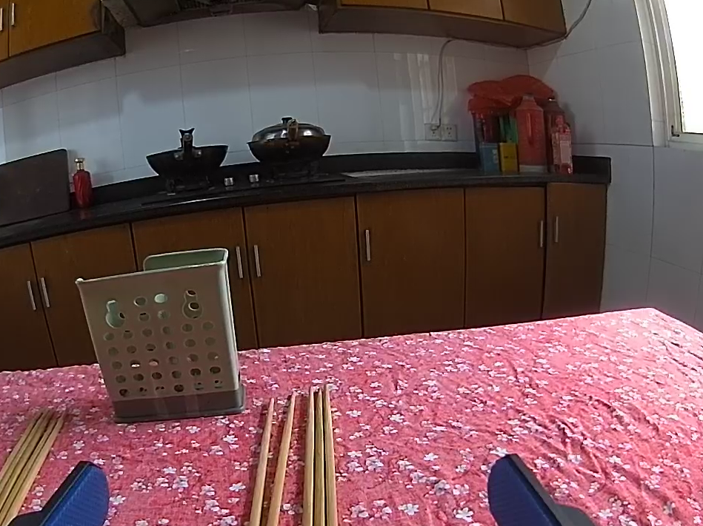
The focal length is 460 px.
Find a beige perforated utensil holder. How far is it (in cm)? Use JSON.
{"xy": [161, 323], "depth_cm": 39.0}
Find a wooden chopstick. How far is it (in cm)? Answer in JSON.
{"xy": [264, 444], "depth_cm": 36.7}
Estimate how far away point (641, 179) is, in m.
1.42
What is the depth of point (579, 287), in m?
1.76
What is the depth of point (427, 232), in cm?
159.9
